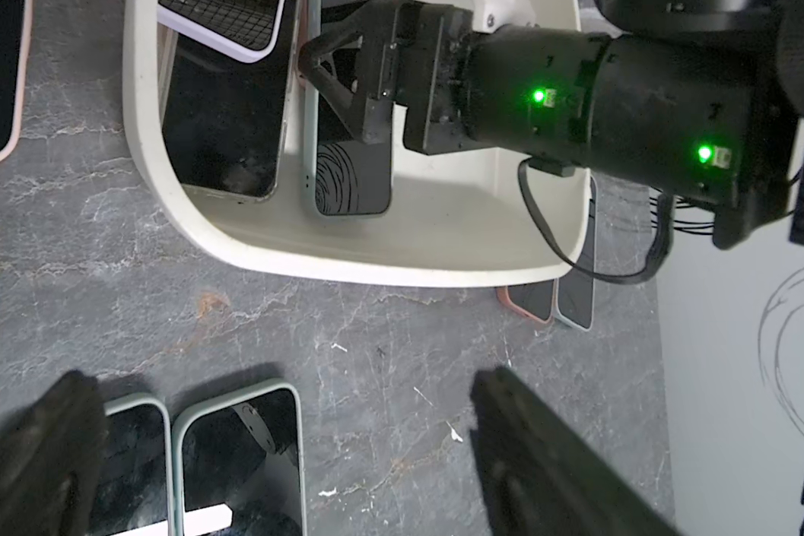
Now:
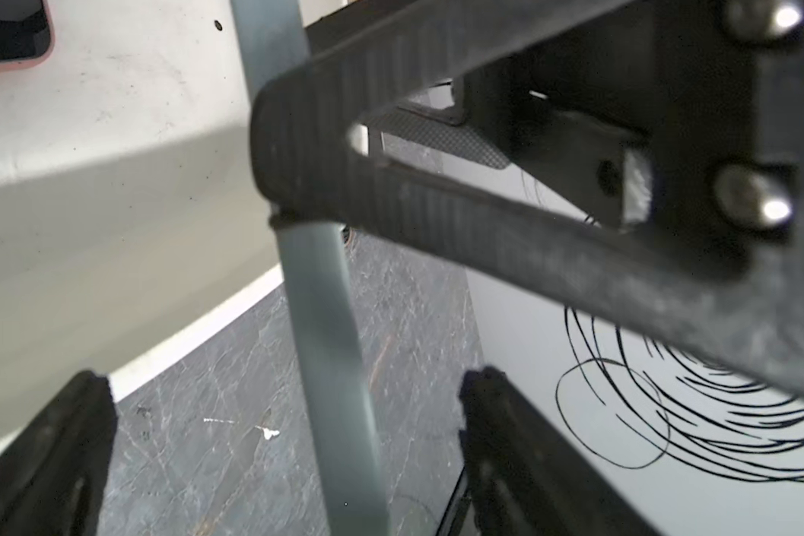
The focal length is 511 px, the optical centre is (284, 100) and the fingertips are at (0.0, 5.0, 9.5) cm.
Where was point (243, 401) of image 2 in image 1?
[441, 396]
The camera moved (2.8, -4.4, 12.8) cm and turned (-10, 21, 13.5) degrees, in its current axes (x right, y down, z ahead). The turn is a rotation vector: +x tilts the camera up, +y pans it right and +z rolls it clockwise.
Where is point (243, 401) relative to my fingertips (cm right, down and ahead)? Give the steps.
Same point in image 1: (441, 396)
Lens distortion: small
Without the rotation = (441, 396) rotated by (10, -21, -13.5) degrees = (292, 256)
Shift in y = 256 - 401 = -145 px
Pixels from centre = 256 - 100 = 156 px
Depth = (focal length * move down - pixels from centre * move ahead) / shift = (511 * (-4.4) - 156 * 12.8) / (-145) = (-2248.4 - 1996.8) / (-145) = -4245.2 / (-145) = 29.3 cm
Right of the camera ≈ -2.3 cm
Down from the camera ≈ 16.2 cm
Offset = (right, down, depth) - fingertips = (-2.3, 16.2, 29.3) - (0.0, 5.0, 9.5) = (-2.3, 11.2, 19.8) cm
Would the fingertips close on that exact spot? no
